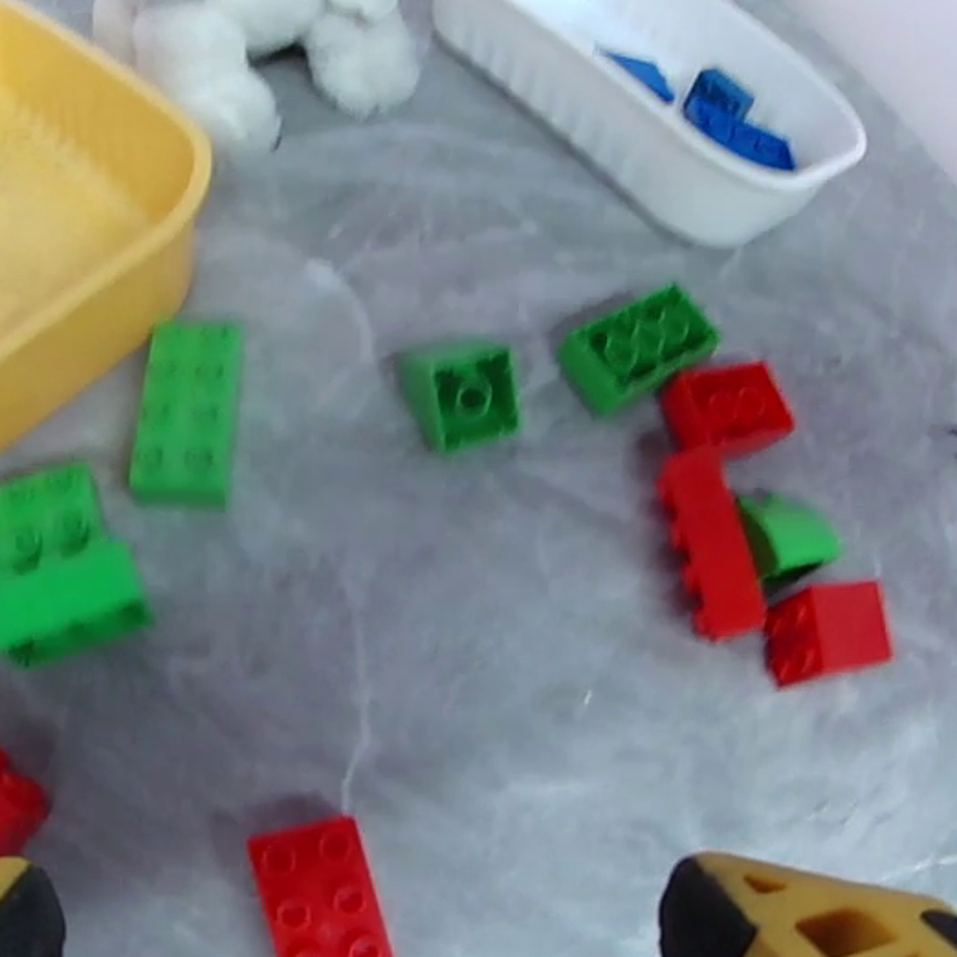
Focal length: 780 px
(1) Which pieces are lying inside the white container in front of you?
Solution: The blue bricks
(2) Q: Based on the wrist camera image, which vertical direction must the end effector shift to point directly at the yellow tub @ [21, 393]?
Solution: Should be up.
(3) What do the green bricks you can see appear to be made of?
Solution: The green bricks appear to be made of plastic.
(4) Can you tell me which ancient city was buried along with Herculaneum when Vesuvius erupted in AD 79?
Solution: Pompeii
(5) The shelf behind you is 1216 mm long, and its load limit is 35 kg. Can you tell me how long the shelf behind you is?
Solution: The shelf behind me is 1216 mm long.
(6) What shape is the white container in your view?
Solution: It is a long, narrow open container with rounded corners.
